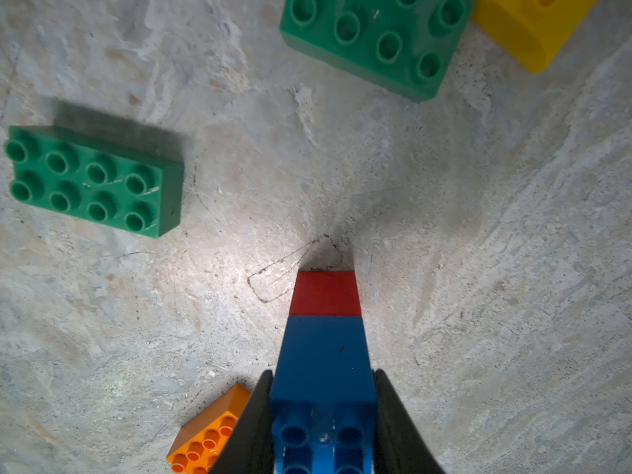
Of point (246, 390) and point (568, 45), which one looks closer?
point (568, 45)

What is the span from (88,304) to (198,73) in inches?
5.55

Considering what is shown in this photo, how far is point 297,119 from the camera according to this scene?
0.122m

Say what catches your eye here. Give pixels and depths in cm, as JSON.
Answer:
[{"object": "orange brick", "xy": [206, 431], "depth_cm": 16.8}, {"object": "blue brick", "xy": [322, 348], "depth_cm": 9.5}, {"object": "red brick", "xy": [326, 292], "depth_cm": 12.8}, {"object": "green oblong brick", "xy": [96, 181], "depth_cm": 11.3}]

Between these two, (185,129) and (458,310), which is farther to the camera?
(458,310)

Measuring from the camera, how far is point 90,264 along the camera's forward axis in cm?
15.1

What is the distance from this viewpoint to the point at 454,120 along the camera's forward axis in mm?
120

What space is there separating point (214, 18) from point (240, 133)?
4.2 centimetres

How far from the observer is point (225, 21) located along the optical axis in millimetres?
110

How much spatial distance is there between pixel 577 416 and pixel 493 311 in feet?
0.358

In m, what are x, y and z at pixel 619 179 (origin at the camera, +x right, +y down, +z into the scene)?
(0.147, -0.026, 0.127)

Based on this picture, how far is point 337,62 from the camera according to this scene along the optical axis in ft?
0.342

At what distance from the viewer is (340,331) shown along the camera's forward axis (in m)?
0.103

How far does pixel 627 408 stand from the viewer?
177 millimetres

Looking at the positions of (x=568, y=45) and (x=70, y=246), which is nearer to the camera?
(x=568, y=45)

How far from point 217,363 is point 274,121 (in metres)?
0.143

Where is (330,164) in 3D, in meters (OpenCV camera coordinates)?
(0.007, -0.033, 0.128)

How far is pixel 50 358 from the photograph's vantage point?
17.6 cm
